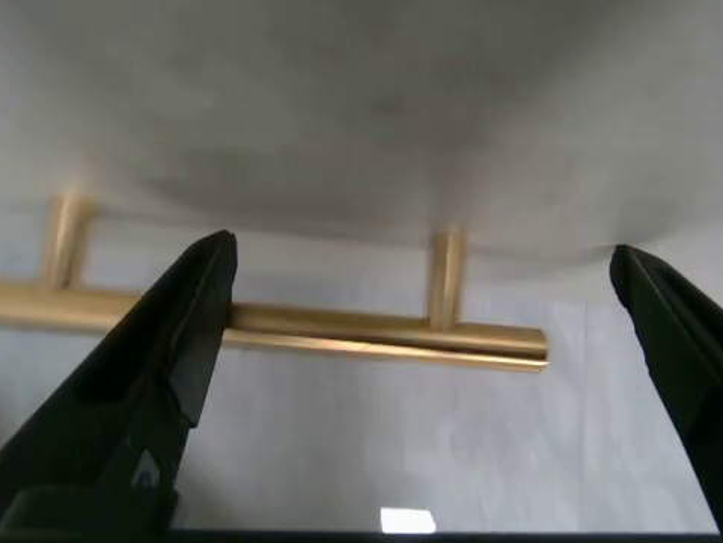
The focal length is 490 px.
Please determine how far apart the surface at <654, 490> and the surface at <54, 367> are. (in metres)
0.667 metres.

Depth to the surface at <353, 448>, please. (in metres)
0.528 metres.

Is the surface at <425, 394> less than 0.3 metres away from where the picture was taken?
No.

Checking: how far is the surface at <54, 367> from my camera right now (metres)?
0.531 metres.

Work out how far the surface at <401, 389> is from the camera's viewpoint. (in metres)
0.539 metres.

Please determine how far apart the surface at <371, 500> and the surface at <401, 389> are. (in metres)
0.119 metres.

